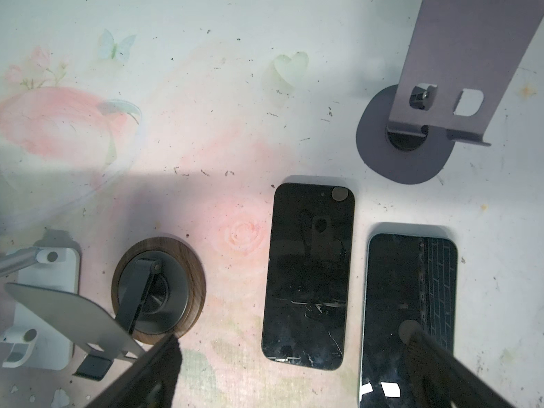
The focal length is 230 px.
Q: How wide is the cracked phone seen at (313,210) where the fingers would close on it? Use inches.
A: Approximately 2.8 in.
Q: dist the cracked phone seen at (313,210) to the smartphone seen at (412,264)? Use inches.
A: Roughly 3.7 in.
